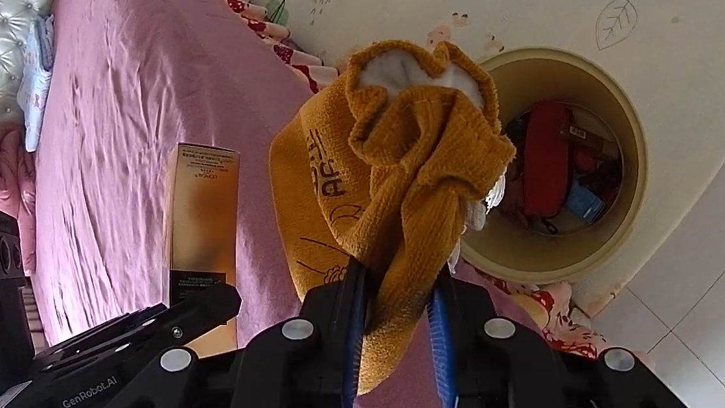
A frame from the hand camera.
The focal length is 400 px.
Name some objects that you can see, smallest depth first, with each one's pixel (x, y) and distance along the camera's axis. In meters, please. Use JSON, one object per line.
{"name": "gold cardboard box", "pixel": [202, 182], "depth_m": 0.179}
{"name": "beige round bin", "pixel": [504, 249], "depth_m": 0.527}
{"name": "red pouch", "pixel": [547, 155], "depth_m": 0.620}

